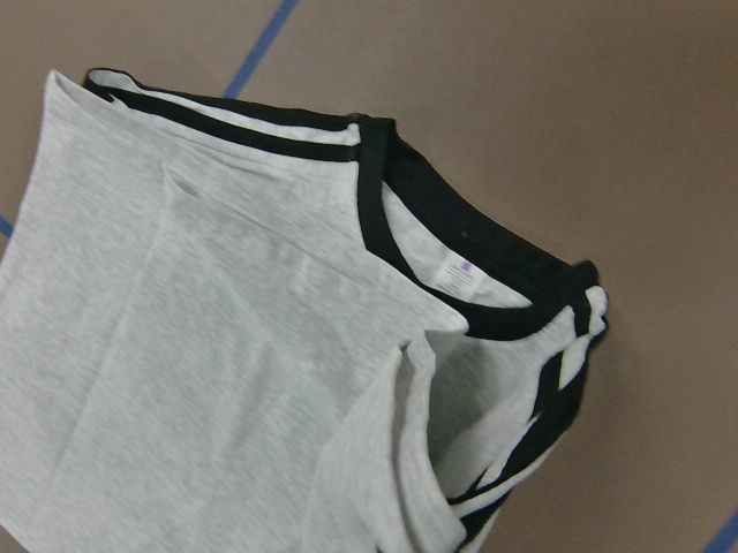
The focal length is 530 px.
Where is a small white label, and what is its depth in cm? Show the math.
Position in the image: (457, 277)
Opposite edges: (440, 267), (475, 288)
Apparent size = √((475 − 440)² + (288 − 267)²) = 41 px
Actual size ≈ 2.4 cm
Distance = focal length × actual size ÷ apparent size = 530 × 2.4 ÷ 41 = 31.0 cm
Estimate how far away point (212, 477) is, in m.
0.344
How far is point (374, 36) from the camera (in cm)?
33.9
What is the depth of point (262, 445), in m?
0.338
